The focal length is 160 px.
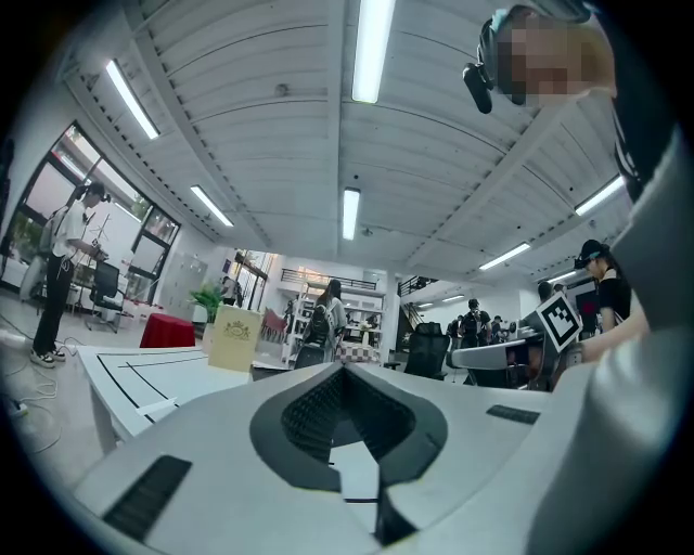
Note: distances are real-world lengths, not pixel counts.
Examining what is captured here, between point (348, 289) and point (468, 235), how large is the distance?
2.872 meters

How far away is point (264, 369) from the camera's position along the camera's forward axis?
0.397 meters

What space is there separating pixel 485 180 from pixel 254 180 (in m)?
3.445

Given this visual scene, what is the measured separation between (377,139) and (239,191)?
2.532 meters

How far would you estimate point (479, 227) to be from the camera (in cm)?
248.6

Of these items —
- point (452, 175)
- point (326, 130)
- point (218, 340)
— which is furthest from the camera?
point (452, 175)

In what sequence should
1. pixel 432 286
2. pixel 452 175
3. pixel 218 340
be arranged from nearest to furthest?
pixel 218 340
pixel 452 175
pixel 432 286

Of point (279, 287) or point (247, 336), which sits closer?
point (247, 336)

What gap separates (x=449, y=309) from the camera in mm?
4984

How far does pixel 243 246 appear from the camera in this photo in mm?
4040

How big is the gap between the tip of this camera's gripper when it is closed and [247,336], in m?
0.580

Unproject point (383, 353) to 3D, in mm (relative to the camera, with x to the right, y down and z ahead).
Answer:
(826, 1804, 3578)

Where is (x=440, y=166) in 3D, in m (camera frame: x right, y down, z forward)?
(1.165, -1.393, 1.663)

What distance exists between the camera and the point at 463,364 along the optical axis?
17.2 cm

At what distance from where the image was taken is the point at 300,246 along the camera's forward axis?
14.302 ft

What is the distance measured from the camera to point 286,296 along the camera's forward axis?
484.3cm

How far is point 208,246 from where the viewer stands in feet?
12.189

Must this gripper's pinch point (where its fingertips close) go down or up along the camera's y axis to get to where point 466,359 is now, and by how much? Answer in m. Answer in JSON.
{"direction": "down", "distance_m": 0.054}

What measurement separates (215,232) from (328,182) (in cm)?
386.7

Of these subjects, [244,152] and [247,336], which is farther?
[244,152]

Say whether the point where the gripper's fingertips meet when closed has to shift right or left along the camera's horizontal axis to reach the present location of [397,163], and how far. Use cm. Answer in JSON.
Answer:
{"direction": "right", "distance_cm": 61.2}

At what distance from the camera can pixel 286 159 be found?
1.882m

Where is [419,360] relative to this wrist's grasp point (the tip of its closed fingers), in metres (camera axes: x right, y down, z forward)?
(0.882, 0.995, 1.718)

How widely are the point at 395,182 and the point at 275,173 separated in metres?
1.769

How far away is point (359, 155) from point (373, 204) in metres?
0.917

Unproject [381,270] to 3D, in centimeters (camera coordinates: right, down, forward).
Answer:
(88.4, -17.5, 430.5)
